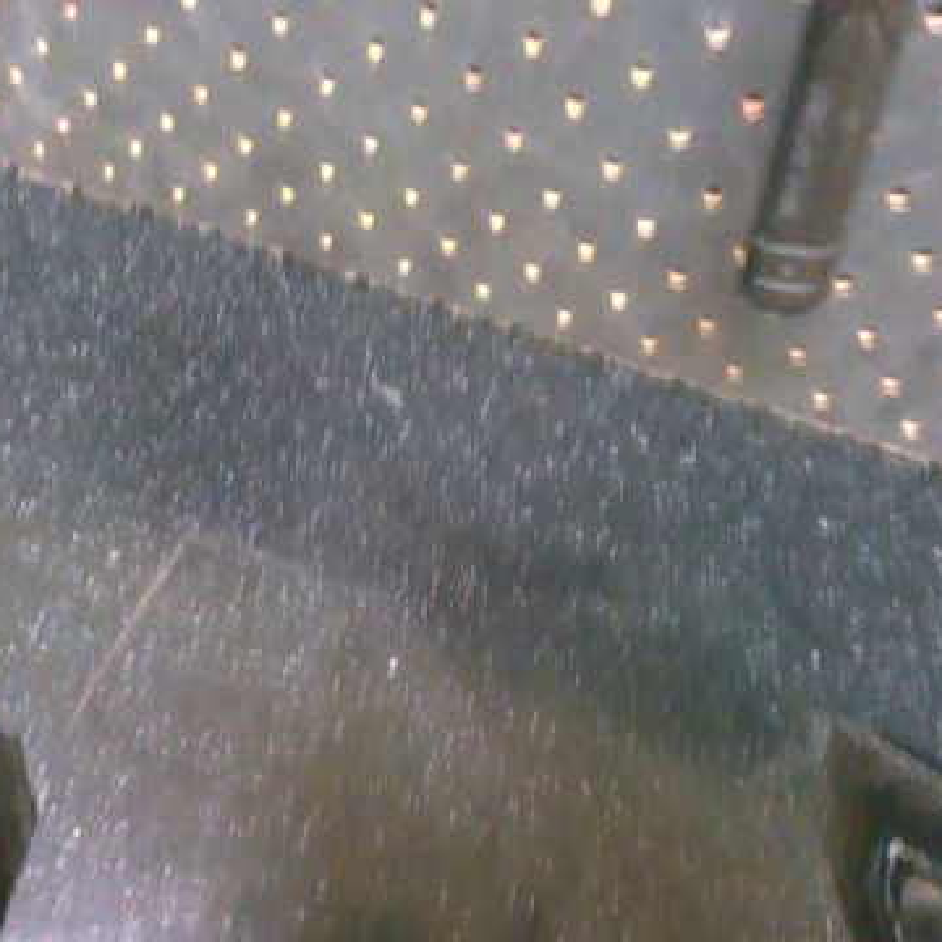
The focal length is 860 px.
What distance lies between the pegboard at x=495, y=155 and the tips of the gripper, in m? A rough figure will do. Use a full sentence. From the fingertips, the distance to the pegboard at x=495, y=155 comes to 0.17 m.
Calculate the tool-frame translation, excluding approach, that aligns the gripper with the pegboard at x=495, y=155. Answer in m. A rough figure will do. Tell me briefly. Go 0.02 m to the right and 0.04 m up.
